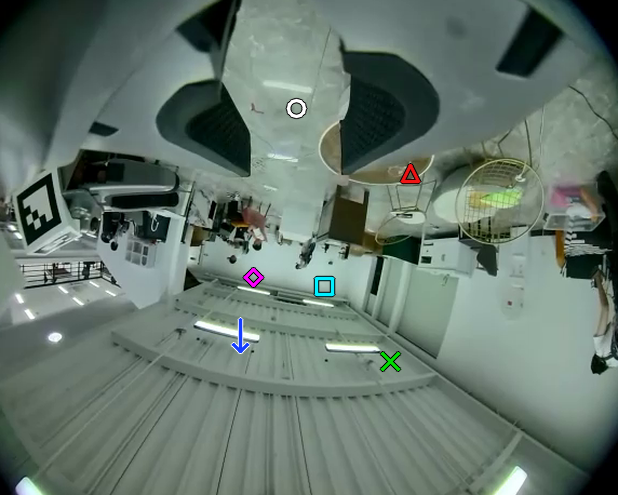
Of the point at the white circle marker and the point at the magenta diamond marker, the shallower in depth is the point at the white circle marker.
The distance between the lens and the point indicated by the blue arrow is 7.6 ft.
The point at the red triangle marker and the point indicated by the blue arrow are 10.3 ft apart.
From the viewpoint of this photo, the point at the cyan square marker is 16.1 ft away.
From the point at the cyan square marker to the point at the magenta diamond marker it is 7.1 ft.
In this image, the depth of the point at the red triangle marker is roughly 2.7 ft.
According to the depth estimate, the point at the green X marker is 9.2 ft from the camera.
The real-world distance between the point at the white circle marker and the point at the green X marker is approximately 13.9 ft.
